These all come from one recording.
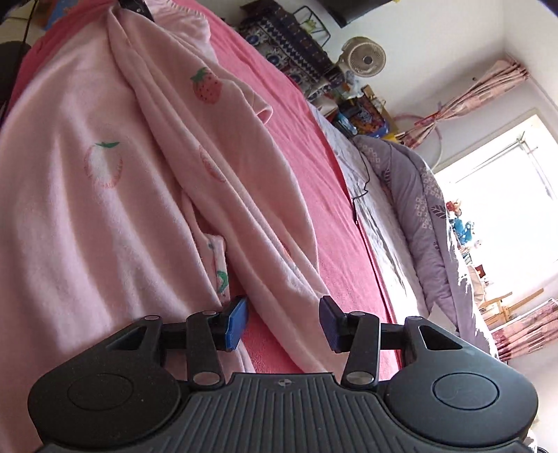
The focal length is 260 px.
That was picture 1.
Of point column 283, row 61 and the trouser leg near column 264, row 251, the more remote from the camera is point column 283, row 61.
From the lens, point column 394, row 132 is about 2013 millimeters away.
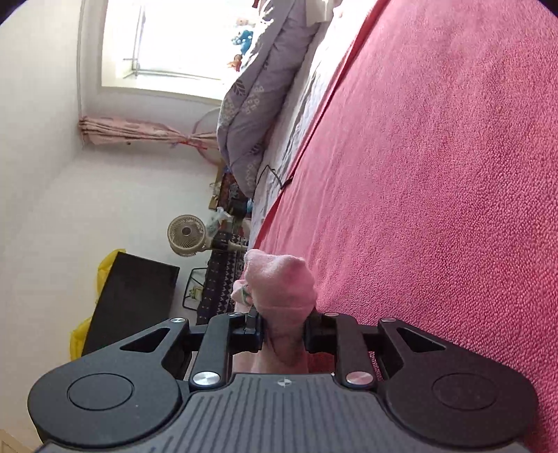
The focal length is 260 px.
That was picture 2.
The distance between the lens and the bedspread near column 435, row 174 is 104 millimeters.
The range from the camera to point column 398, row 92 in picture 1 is 2037 millimeters.
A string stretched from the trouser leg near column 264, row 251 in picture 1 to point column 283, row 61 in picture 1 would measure 1539 millimeters.
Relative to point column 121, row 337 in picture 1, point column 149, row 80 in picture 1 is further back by 75 millimeters.
